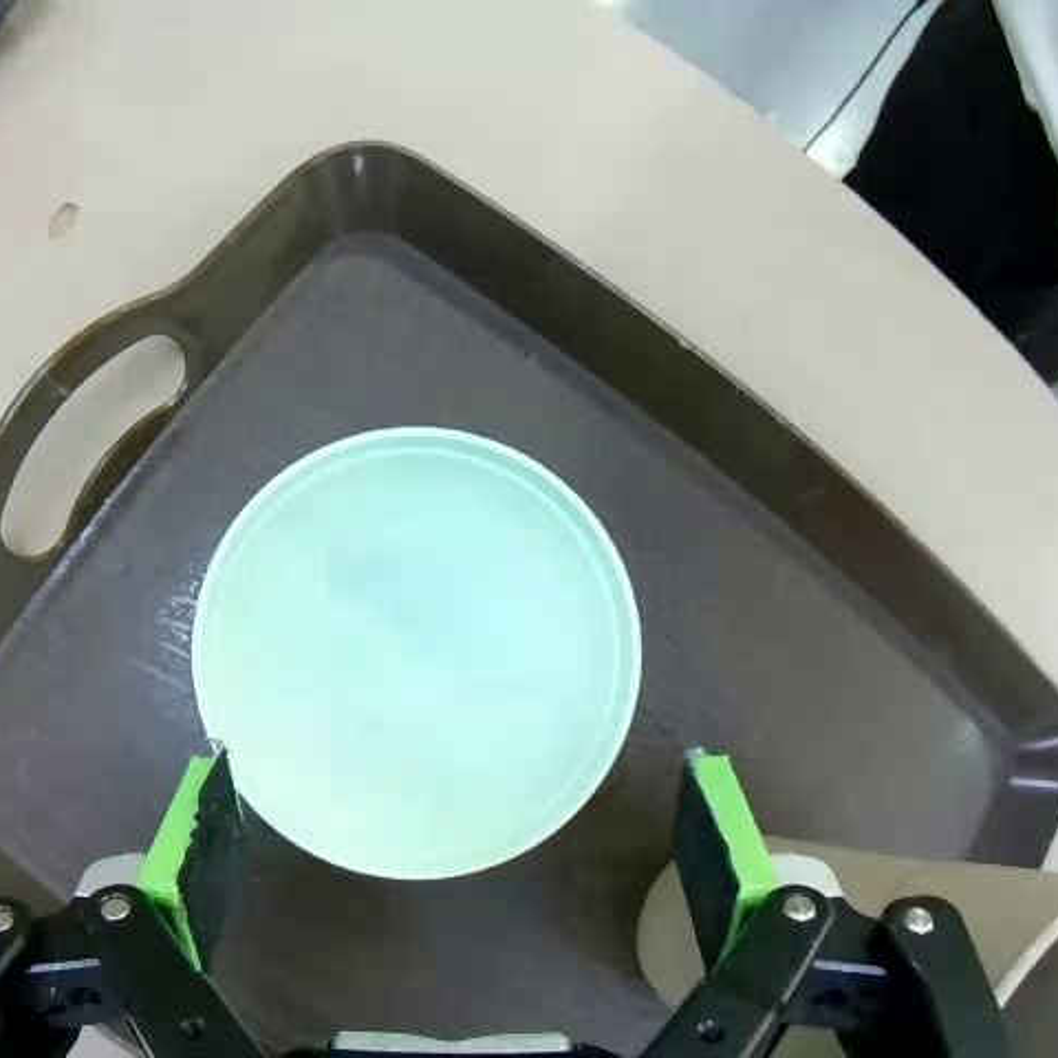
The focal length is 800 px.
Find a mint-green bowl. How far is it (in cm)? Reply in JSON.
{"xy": [355, 605], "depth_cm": 21.7}
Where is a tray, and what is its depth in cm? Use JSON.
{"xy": [375, 298], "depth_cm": 26.4}
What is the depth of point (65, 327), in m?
0.251
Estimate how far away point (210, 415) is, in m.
0.252
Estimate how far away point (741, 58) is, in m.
1.348
